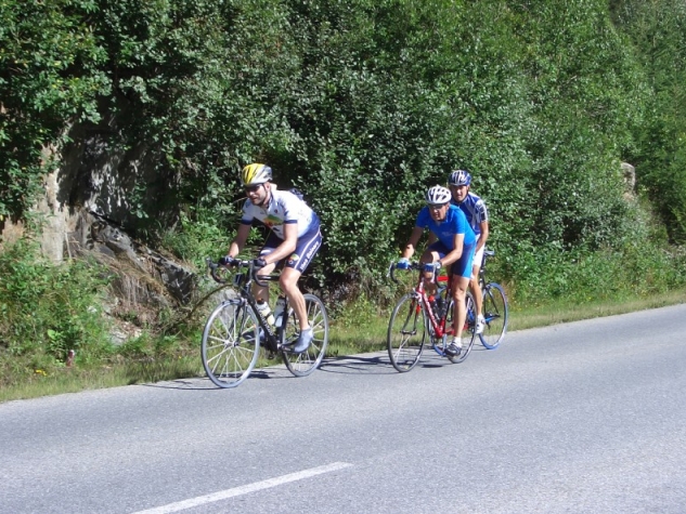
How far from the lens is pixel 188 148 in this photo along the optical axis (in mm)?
12819

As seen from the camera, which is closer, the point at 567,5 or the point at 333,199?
the point at 333,199

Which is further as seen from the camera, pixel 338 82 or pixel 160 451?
pixel 338 82

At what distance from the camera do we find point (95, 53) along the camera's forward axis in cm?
1038

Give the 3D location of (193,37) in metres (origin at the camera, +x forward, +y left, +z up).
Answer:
(11.66, 2.08, 3.06)

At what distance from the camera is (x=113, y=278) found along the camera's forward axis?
1163 centimetres

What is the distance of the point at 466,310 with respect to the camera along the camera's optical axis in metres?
10.3

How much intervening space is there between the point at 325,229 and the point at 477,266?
351cm

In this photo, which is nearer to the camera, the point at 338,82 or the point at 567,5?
the point at 338,82

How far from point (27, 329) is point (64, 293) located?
29.6 inches

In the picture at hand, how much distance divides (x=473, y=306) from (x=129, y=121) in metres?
5.62

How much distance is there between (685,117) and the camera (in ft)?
91.2

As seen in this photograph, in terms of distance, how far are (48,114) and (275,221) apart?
12.7 feet

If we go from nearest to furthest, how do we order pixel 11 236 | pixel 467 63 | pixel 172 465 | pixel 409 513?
pixel 409 513, pixel 172 465, pixel 11 236, pixel 467 63

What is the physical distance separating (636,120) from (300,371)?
1782 centimetres

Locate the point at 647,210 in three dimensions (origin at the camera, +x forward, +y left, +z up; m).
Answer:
(24.85, -9.02, 1.38)

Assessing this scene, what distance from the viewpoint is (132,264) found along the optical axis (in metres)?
12.2

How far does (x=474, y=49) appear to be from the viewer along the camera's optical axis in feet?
53.7

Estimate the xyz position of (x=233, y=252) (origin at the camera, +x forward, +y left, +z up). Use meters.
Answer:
(8.59, 1.12, 0.04)

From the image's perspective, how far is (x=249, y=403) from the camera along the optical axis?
7.62 m

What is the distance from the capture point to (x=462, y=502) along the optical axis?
5.06m

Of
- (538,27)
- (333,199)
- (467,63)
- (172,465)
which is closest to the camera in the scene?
(172,465)

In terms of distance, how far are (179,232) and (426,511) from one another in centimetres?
910
